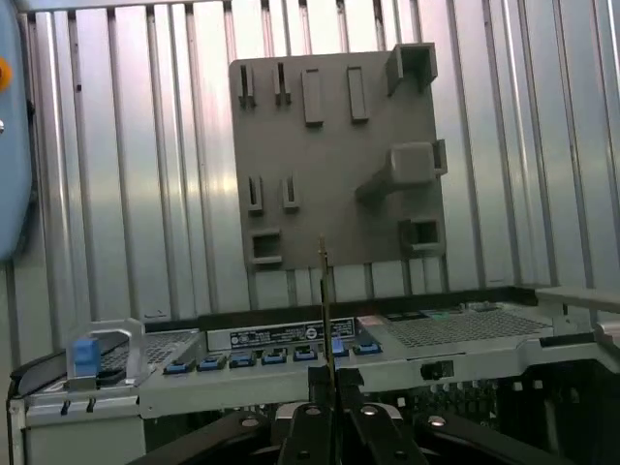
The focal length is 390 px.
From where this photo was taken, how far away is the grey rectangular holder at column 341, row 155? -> 39.1 cm
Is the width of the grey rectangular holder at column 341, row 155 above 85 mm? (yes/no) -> yes
